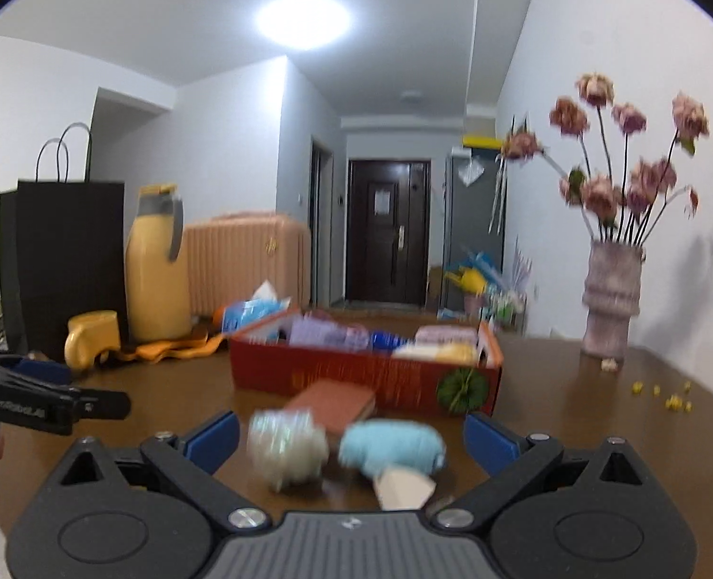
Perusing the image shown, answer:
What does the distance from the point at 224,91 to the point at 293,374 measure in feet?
11.33

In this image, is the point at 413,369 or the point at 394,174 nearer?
the point at 413,369

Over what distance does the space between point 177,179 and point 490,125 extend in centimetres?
328.3

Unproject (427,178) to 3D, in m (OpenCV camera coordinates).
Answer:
(0.975, -1.551, 4.686)

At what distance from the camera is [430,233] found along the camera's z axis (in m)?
4.76

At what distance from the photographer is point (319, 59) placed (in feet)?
9.26

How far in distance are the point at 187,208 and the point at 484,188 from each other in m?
2.77

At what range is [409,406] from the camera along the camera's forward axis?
0.37m

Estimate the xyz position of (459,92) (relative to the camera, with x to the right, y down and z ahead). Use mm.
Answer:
(1130, -2233, 3397)

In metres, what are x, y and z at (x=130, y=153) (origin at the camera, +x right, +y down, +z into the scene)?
(-2.533, -1.630, 3.216)

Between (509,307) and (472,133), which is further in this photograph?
(472,133)

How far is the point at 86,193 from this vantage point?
488 millimetres

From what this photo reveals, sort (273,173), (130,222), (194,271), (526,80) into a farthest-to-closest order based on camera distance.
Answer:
(130,222) → (273,173) → (526,80) → (194,271)

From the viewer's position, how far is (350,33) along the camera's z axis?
93.08 inches

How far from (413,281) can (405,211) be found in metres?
0.99

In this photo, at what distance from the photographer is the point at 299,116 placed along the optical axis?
10.491 feet

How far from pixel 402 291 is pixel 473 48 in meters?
3.39

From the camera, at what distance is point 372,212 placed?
4915 mm

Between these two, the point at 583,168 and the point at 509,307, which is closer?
the point at 583,168

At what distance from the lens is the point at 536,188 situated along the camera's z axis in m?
1.89

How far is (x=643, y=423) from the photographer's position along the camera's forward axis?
316 millimetres

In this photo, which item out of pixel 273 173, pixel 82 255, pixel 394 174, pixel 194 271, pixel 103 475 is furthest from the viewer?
pixel 394 174

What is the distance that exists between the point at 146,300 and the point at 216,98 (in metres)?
3.16
